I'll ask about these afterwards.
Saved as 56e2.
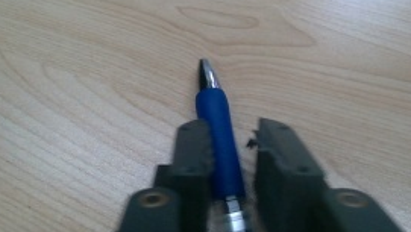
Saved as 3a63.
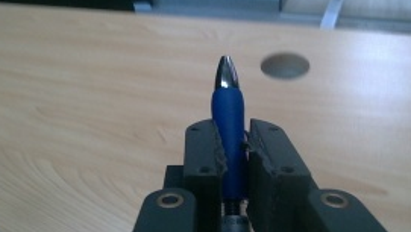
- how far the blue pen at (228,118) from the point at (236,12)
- A string stretched from the blue pen at (228,118) to the point at (236,12) would measure 178.0 cm.
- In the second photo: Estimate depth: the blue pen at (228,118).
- The distance from the camera to the blue pen at (228,118) is 9.8 cm.
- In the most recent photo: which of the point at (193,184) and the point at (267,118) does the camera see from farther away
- Between the point at (193,184) and the point at (267,118), the more distant from the lens is the point at (267,118).
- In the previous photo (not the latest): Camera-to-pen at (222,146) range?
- The pen at (222,146) is at a depth of 9.1 cm.
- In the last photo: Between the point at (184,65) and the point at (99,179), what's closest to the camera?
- Checking the point at (184,65) against the point at (99,179), the one with less depth is the point at (99,179).
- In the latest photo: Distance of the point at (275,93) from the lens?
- From where the picture was taken, the point at (275,93) is about 31.3 cm away.
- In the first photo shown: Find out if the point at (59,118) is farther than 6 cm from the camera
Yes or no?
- Yes.
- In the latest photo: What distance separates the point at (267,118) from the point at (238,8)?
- Taking depth into account, the point at (267,118) and the point at (238,8) are 163.4 cm apart.
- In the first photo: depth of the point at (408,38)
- The point at (408,38) is at a depth of 13.8 cm.
